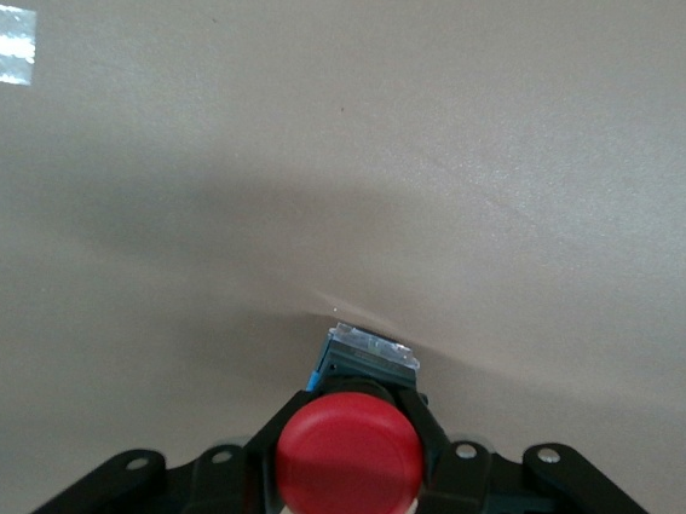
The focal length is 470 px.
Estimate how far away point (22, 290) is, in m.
0.20
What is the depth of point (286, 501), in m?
0.12
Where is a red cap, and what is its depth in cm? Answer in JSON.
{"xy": [350, 462], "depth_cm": 12.4}
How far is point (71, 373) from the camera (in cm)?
20.4
